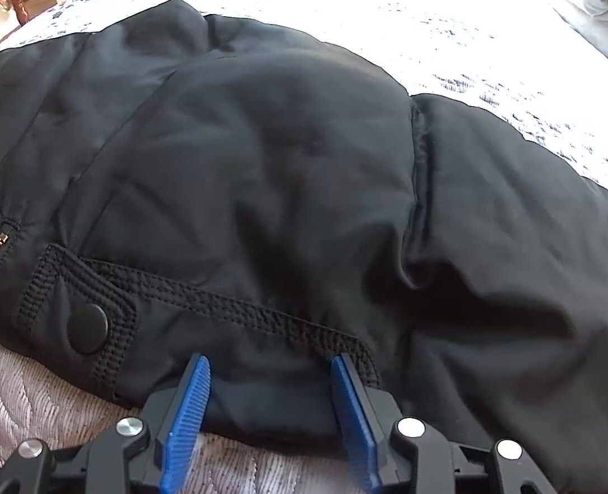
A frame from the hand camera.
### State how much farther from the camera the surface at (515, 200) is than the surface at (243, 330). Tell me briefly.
Roughly 2.4cm farther from the camera.

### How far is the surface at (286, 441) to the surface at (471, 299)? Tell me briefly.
Somewhere around 8.8cm.

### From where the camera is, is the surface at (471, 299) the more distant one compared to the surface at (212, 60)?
No.

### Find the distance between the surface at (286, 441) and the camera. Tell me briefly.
Close to 11.0cm.

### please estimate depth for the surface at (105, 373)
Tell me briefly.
10.0cm, roughly.

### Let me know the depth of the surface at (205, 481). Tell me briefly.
The depth is 10.5cm.

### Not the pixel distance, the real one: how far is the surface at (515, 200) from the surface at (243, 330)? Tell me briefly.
My estimate is 13.7cm.

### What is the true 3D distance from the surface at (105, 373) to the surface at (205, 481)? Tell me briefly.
My estimate is 5.7cm.

